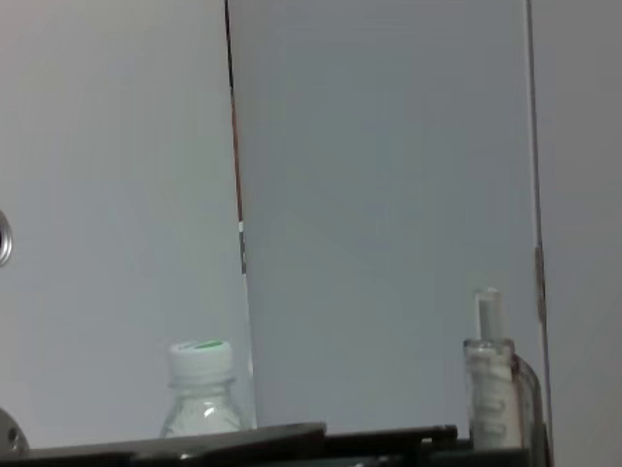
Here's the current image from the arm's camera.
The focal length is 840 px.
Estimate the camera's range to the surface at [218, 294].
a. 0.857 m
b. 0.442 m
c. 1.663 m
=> a
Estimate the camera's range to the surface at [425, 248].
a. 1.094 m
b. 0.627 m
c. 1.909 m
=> b
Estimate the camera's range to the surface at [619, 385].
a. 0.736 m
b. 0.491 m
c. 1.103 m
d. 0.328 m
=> b
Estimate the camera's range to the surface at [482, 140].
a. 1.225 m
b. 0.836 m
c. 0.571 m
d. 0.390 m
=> c
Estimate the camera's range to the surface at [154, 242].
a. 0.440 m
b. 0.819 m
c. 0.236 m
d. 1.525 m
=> b
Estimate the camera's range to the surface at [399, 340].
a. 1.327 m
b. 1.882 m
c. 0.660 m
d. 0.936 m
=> c
